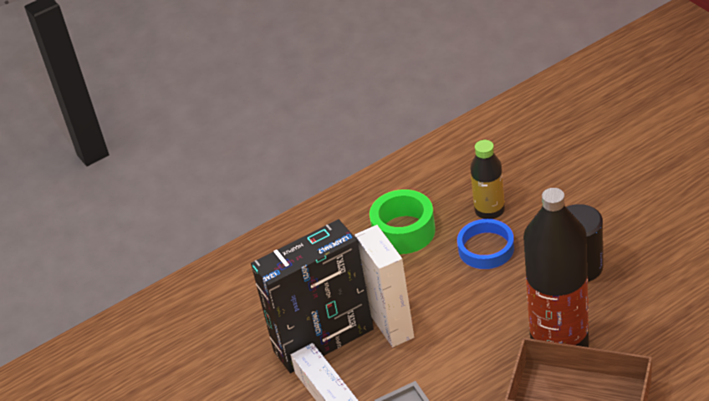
Please verify whether the lens is less than 6 m from the spot at pixel (x=2, y=26).
1: No
2: Yes
Answer: 2: Yes
Find the distance between the box located at (x=313, y=292) and the camera.
1: 2.06 m
2: 3.57 m
Answer: 1: 2.06 m
How far apart are the box located at (x=313, y=292) and the bottle located at (x=487, y=181) in real space, point to point?
1: 0.38 m
2: 1.13 m
3: 1.95 m
4: 0.66 m
Answer: 1: 0.38 m
Identify the one closer to the camera: the spot at pixel (x=522, y=141) or the spot at pixel (x=638, y=363).
1: the spot at pixel (x=638, y=363)
2: the spot at pixel (x=522, y=141)
Answer: 1: the spot at pixel (x=638, y=363)
